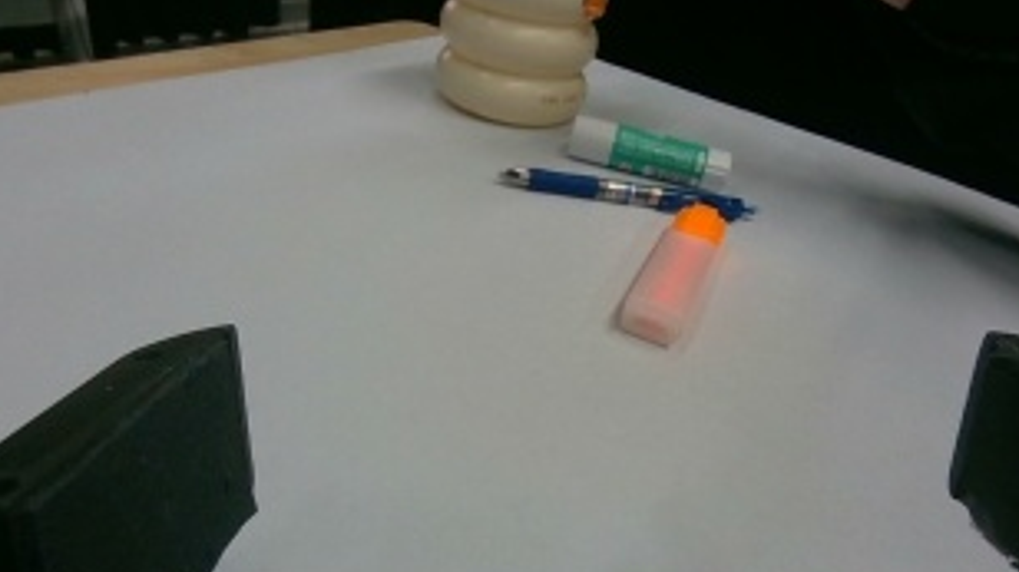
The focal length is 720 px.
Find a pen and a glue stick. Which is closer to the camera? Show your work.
Pen: pixel (666, 200), depth ≈ 40.2 cm
Glue stick: pixel (656, 309), depth ≈ 29.0 cm
Depths: 29.0 < 40.2
Closer: glue stick
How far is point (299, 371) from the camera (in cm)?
23.7
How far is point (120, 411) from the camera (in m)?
0.07
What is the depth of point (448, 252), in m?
0.32
